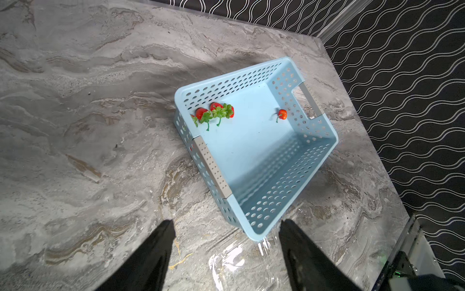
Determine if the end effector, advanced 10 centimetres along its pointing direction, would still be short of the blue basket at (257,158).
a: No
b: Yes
b
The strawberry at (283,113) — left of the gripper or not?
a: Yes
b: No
b
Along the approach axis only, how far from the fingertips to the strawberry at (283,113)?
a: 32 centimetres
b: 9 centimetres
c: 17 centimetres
a
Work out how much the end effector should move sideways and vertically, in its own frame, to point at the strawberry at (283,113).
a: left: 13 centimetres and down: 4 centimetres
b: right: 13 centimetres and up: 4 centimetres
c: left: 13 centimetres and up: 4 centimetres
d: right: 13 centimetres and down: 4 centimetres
d
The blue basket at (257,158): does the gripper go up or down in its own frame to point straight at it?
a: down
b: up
a
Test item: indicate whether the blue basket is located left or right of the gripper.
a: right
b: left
a
